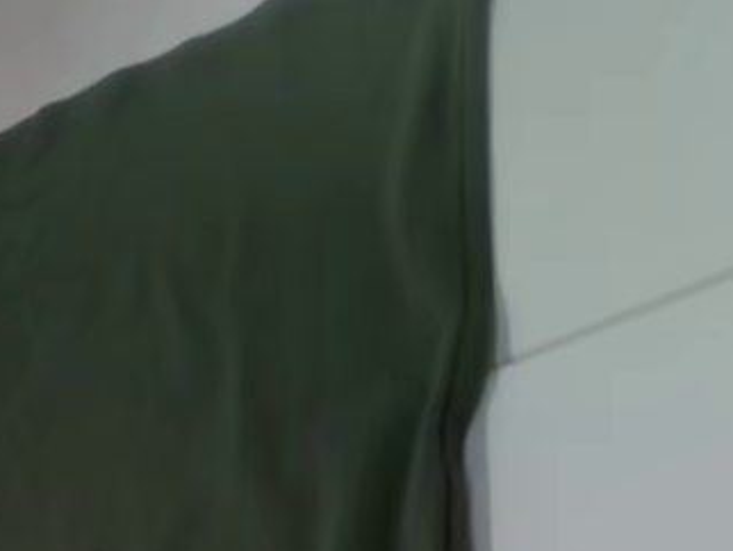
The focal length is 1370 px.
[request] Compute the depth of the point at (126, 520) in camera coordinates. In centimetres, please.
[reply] About 44.9 cm from the camera.
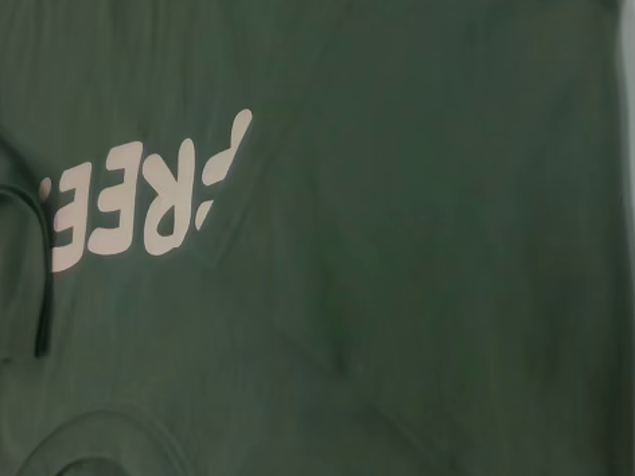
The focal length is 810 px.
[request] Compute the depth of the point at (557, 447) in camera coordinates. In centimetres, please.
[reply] About 21.7 cm from the camera.
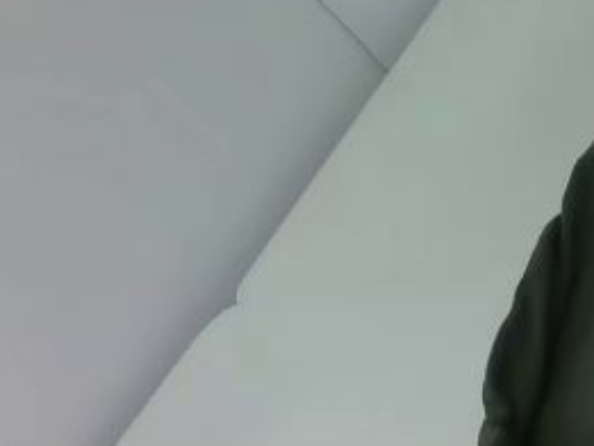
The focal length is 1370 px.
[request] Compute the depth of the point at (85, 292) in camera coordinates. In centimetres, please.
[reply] About 89.2 cm from the camera.
